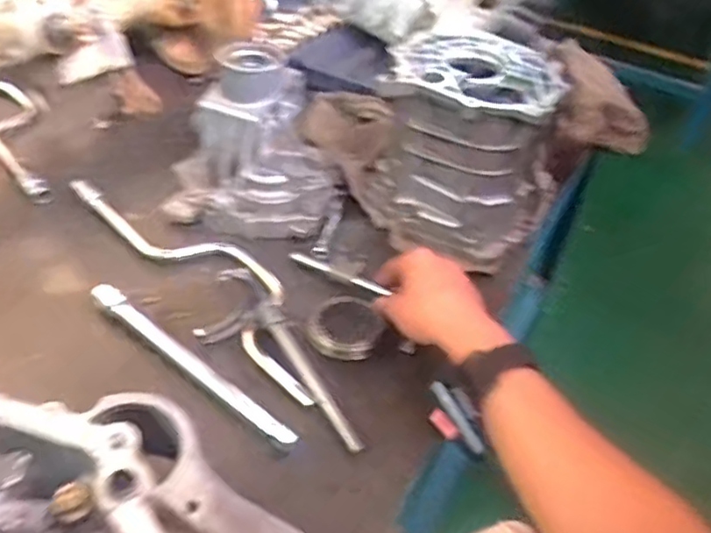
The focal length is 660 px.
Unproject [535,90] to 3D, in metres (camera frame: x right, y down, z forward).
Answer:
(0.177, -0.174, 0.655)

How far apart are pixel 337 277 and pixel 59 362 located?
10.49 inches

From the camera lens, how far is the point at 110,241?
68.7 cm

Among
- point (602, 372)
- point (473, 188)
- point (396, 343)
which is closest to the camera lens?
point (396, 343)

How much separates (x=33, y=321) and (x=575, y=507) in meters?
0.50

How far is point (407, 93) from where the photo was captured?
2.107ft

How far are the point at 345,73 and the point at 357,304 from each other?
42.6 centimetres

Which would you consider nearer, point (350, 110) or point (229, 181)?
point (229, 181)

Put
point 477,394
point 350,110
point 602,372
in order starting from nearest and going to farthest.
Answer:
1. point 477,394
2. point 350,110
3. point 602,372

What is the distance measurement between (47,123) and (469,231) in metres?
0.55

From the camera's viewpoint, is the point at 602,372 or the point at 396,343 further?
the point at 602,372

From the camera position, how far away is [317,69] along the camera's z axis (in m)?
0.96

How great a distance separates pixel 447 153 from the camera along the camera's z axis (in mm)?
673

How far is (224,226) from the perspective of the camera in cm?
71.2

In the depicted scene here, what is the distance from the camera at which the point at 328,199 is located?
0.78 meters

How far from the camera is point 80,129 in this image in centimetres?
83.7

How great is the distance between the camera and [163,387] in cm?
56.1

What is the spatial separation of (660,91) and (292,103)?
133.8cm

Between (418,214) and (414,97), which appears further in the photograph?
(418,214)

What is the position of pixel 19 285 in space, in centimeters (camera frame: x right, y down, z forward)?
(-33.3, 1.9, 65.7)

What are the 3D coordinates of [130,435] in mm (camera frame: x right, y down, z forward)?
(-100, 75, 295)

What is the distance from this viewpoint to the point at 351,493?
504 mm

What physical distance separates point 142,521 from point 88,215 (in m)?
0.51
